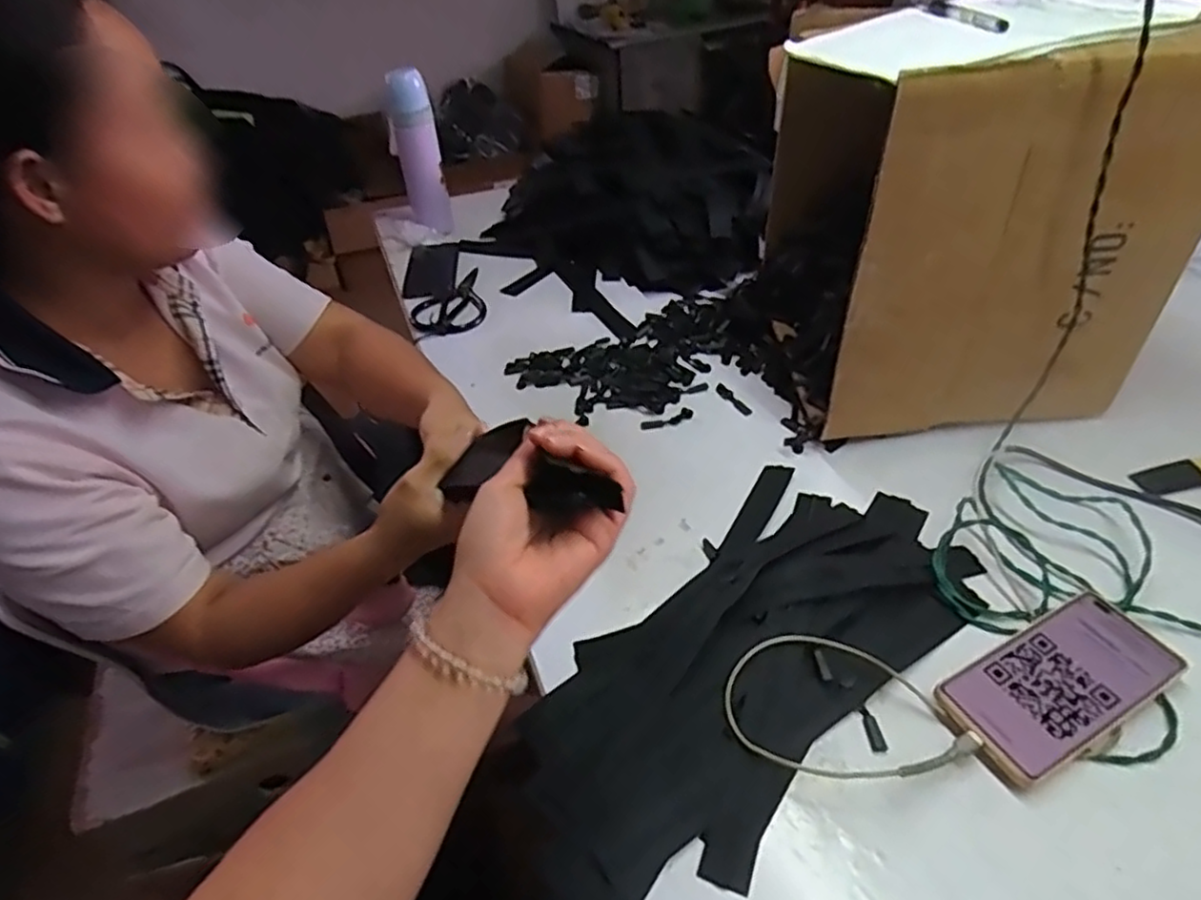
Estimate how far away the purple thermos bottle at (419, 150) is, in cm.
110.0
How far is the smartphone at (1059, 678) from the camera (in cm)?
48.2
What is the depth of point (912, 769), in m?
0.450
